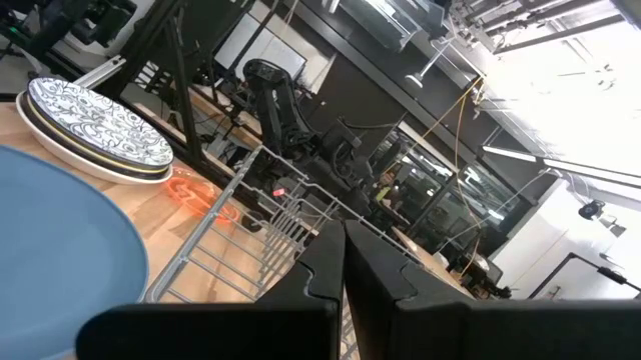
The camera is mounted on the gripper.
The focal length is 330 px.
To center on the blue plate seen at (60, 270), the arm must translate left.
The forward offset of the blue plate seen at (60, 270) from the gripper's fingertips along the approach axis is 14.2 cm.
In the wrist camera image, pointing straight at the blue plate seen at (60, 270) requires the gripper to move down.
